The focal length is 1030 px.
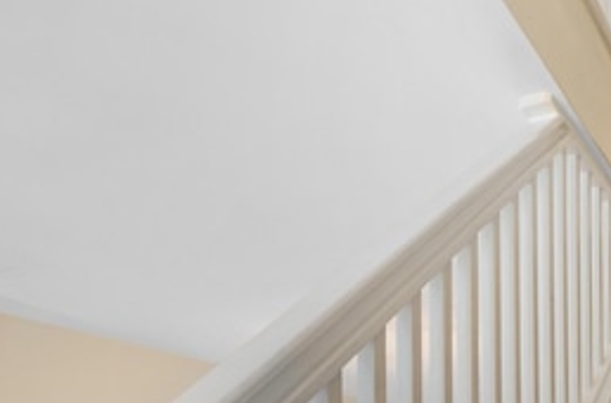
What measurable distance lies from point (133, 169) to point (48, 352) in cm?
254

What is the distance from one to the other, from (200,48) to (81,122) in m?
0.56

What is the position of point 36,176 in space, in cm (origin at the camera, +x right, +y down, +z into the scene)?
(-83, -8, 315)

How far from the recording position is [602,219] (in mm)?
2691

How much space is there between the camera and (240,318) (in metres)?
4.71

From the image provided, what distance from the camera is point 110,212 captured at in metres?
3.40

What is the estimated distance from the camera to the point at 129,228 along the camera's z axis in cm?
354

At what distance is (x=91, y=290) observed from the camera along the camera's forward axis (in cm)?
439

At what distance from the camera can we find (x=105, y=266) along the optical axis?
4.02 m

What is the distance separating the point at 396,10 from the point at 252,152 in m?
0.93

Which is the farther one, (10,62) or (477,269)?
(10,62)

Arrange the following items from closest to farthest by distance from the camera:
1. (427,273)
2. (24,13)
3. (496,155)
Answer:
1. (427,273)
2. (496,155)
3. (24,13)

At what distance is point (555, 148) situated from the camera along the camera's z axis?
82.9 inches

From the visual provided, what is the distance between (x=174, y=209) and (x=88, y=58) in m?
0.98

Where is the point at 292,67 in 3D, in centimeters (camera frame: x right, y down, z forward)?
(-3, -31, 238)

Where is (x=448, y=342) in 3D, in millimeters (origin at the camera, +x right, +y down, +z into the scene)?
(204, 201, 1482)

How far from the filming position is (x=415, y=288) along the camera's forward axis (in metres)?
1.34

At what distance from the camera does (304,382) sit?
3.42ft

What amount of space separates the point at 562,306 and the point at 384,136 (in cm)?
69

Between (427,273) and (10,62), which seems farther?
(10,62)

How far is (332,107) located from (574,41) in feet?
1.93

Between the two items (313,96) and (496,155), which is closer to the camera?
(496,155)

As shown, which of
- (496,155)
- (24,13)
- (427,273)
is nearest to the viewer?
(427,273)
